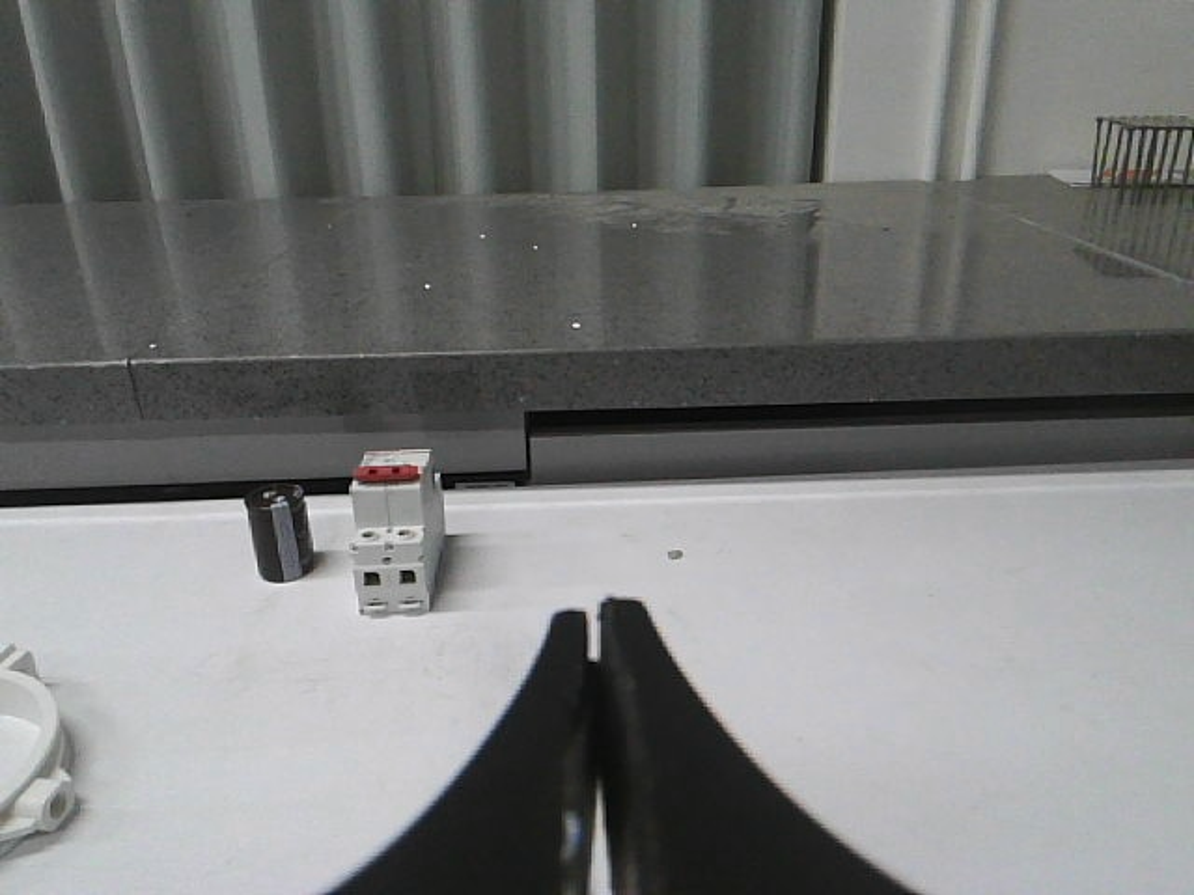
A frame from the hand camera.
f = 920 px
If someone accidentally deleted half the image and the dark cylinder at (275,508) vanished, which half went, right or left?
Answer:
left
To put the white breaker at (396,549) at the image centre by sliding the object itself, should it move right or left?
Answer:
right
